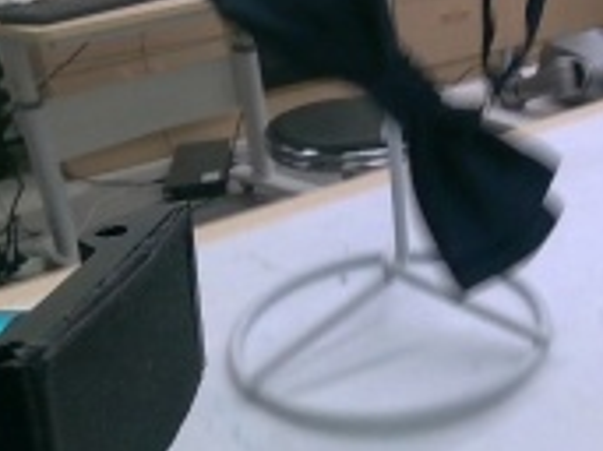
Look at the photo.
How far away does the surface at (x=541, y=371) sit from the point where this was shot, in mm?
293 mm
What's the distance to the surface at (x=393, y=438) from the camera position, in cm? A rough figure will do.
27 cm
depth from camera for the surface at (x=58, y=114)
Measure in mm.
1835 mm
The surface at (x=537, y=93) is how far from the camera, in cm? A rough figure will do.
255 cm
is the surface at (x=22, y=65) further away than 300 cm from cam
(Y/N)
N
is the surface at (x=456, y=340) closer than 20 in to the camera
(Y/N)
Y
